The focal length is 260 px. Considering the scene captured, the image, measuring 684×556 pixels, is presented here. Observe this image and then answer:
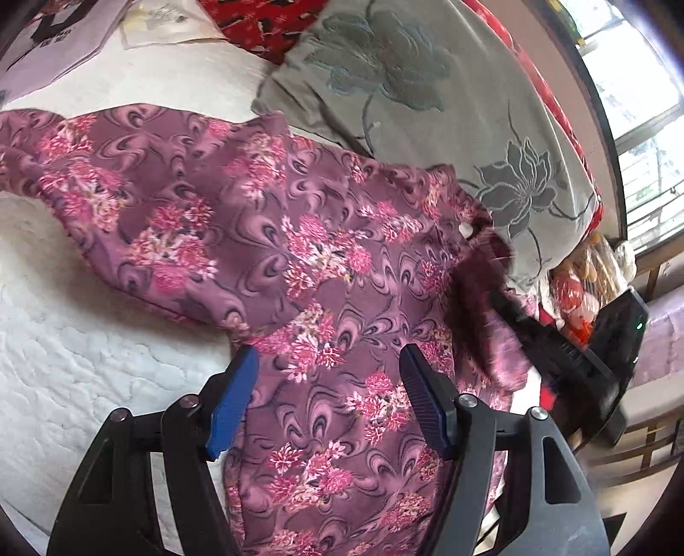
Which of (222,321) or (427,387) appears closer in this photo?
(427,387)

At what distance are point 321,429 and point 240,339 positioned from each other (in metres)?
0.079

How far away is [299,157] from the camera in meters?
0.203

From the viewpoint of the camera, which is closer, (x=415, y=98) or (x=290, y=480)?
(x=290, y=480)

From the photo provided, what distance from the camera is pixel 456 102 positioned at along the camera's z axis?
0.215m

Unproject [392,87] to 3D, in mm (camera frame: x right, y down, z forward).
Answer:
(61, -198, 212)

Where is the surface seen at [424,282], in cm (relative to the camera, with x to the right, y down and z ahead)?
(9.0, 0.1, 24.8)

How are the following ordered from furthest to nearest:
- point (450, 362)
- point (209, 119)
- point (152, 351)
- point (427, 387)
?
point (450, 362) > point (209, 119) > point (152, 351) > point (427, 387)

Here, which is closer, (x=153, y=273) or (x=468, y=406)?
(x=468, y=406)

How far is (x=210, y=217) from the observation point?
14.4 centimetres

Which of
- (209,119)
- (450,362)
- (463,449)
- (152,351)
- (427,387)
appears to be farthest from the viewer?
(450,362)

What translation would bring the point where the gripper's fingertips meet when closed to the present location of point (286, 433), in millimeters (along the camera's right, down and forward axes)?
(-28, 59, 12)

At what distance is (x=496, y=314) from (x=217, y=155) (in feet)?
0.913

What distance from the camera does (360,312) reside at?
194 mm

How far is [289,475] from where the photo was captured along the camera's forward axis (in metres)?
0.134

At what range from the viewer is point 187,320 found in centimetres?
13.3

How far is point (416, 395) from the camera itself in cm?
9.1

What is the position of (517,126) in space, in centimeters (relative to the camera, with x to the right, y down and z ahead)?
(22.3, -18.7, 21.8)

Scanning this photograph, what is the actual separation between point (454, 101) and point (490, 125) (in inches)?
2.17

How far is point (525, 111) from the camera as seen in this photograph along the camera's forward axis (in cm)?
20.0

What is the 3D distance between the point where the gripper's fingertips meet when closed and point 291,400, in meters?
0.049

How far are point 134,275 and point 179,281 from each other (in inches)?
1.05

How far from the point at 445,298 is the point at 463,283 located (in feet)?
0.098

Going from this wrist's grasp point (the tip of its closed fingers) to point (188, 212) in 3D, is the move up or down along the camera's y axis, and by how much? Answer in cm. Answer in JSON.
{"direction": "up", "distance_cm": 7.7}

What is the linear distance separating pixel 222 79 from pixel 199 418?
0.271 metres

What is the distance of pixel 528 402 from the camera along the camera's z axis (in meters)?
0.352

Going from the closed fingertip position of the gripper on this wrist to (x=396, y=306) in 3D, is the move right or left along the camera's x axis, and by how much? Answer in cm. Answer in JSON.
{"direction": "right", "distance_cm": 5.3}
